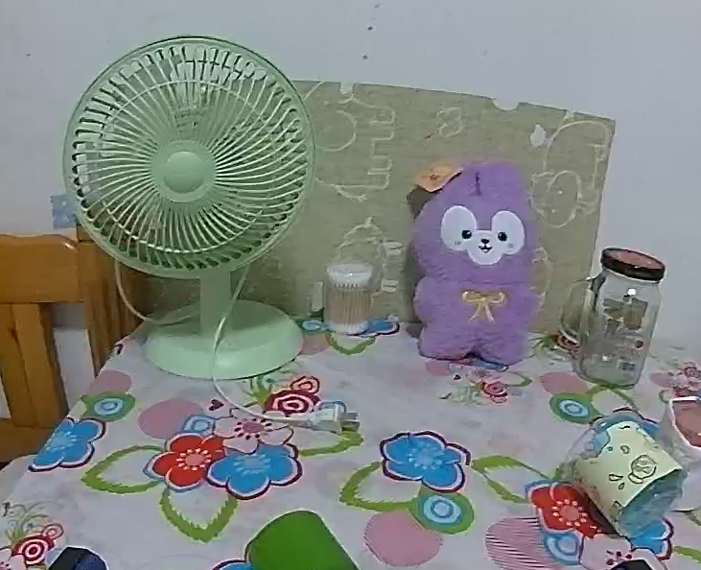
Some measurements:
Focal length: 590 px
> Tell me the distance from the viewpoint to the spot at column 338, row 407.
49.0 centimeters
> Tell me the distance from the viewpoint to the spot at column 502, row 225.
62.4 centimeters
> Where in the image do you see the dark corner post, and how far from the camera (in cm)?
This image doesn't seem to have a dark corner post in it.
